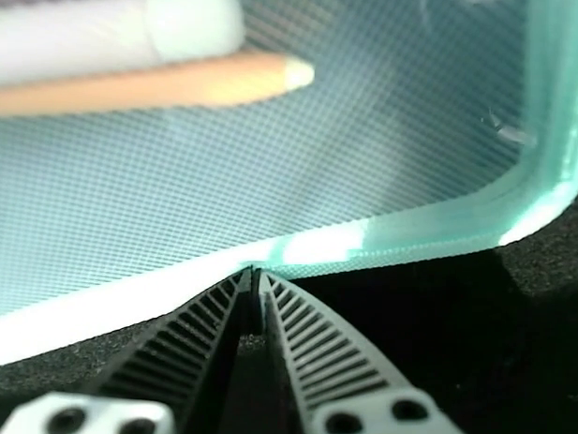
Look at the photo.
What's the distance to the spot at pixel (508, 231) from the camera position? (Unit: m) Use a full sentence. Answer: Measured from the camera, the spot at pixel (508, 231) is 0.152 meters away.
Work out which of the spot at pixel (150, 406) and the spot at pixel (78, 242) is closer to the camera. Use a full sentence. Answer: Between the spot at pixel (78, 242) and the spot at pixel (150, 406), the nearer to the camera turns out to be the spot at pixel (150, 406).
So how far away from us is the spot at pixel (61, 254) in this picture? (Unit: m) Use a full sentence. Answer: The z-distance from the camera to the spot at pixel (61, 254) is 0.161 meters.
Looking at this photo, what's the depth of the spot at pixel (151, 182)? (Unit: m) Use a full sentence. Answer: Looking through the camera, the spot at pixel (151, 182) is about 0.146 meters away.
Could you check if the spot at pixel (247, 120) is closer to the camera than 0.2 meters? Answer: Yes.
